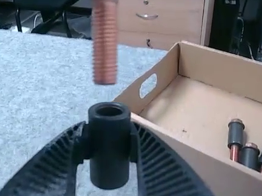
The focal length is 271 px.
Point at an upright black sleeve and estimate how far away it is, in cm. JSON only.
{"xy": [109, 146], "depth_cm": 12.3}
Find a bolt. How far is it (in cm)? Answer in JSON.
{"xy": [103, 29], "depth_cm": 10.9}
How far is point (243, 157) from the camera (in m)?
0.31
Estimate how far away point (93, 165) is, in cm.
13.0
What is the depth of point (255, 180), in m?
0.26
